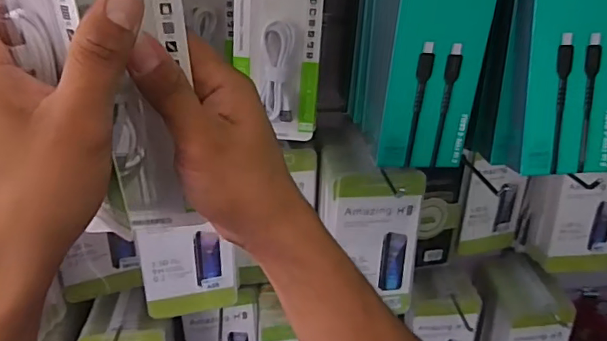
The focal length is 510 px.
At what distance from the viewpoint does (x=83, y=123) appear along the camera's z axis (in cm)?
22.0

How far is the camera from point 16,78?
224mm

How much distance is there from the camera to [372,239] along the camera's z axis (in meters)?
0.52

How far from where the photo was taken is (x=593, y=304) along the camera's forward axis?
0.77 metres

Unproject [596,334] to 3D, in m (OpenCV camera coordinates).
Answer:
(0.456, 0.255, 0.793)

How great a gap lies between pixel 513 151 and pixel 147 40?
262 mm

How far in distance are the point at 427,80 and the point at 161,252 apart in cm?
31.0

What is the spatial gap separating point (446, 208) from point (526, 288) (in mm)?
160

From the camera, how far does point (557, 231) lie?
606 millimetres

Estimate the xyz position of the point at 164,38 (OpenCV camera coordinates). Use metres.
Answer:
(-0.076, -0.072, 0.282)

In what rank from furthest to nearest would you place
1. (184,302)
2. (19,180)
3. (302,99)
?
1. (184,302)
2. (302,99)
3. (19,180)

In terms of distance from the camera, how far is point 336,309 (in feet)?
1.00

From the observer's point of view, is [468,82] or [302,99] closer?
[468,82]

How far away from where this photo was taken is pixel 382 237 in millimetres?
524

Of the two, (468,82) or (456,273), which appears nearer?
(468,82)

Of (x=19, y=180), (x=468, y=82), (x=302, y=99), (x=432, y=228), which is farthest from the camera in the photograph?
(x=432, y=228)

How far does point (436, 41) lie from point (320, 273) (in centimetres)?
18.2

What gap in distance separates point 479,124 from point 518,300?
33.2 centimetres

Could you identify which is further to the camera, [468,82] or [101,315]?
[101,315]

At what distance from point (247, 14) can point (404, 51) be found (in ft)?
0.55

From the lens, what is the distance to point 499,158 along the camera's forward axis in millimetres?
397

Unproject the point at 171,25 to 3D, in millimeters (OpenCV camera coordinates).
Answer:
(-72, -79, 280)

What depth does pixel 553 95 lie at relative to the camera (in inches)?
13.65
